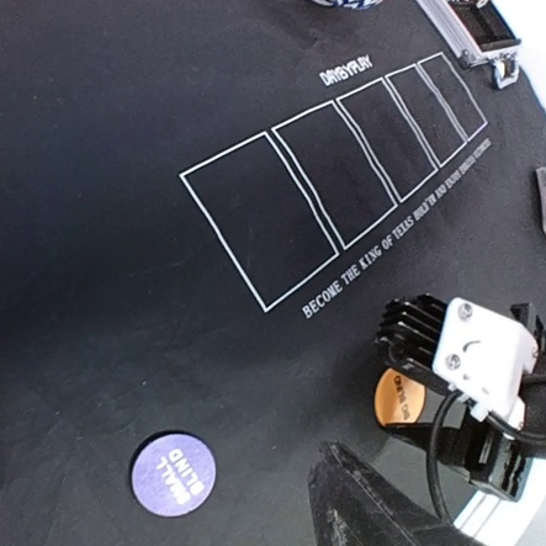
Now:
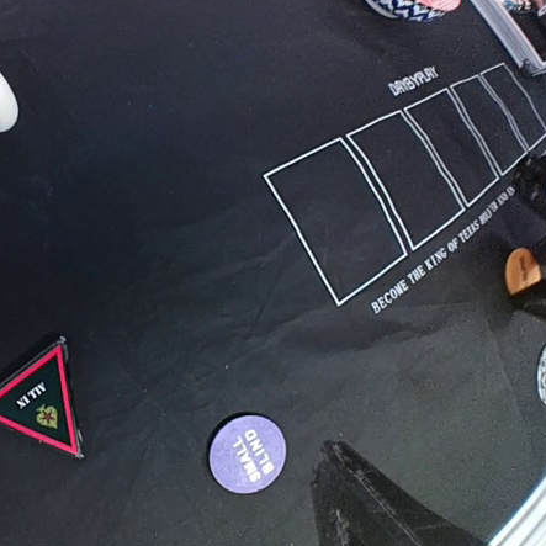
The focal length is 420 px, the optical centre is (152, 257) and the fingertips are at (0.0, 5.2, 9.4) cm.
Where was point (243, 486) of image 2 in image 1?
[171, 509]
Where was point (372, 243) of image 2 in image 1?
[300, 243]
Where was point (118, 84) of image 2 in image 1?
[25, 77]
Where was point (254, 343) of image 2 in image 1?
[174, 356]
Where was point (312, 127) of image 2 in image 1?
[235, 121]
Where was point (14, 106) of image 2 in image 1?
out of view
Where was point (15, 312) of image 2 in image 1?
out of view
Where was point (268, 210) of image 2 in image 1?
[184, 211]
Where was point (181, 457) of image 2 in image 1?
[102, 482]
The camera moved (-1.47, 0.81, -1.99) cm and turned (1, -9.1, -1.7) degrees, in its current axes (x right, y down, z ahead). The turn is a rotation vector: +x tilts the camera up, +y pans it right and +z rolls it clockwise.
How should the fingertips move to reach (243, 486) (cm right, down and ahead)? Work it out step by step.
In image 1: (171, 509)
Lens distortion: too large to triangulate
Estimated depth ≈ 21.6 cm
Right of the camera ≈ 5.3 cm
Down from the camera ≈ 13.3 cm
From the fingertips = (right, down, depth) - fingertips = (5.3, 13.3, 21.6) - (0.0, 5.2, 9.4) = (5.3, 8.1, 12.2) cm
Between the fingers? no
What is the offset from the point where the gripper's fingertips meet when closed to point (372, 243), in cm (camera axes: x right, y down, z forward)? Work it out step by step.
In image 1: (300, 243)
Lens distortion: too large to triangulate
Estimated depth ≈ 25.8 cm
Right of the camera ≈ 14.9 cm
Down from the camera ≈ -0.9 cm
From the fingertips = (right, down, depth) - fingertips = (14.9, -0.9, 25.8) - (0.0, 5.2, 9.4) = (14.9, -6.1, 16.4) cm
Between the fingers? no
